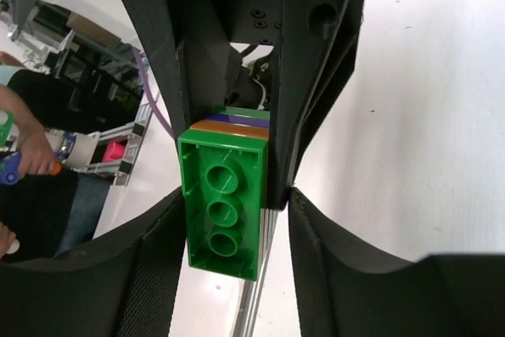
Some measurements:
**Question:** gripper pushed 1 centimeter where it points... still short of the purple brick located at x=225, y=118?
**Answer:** yes

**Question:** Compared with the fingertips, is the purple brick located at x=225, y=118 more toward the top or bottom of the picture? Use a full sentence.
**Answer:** The purple brick located at x=225, y=118 is nearer the top of the picture than the fingertips.

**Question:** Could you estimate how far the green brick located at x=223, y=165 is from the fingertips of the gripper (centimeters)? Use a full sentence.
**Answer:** The separation between the fingertips and the green brick located at x=223, y=165 measures 3.2 centimeters.

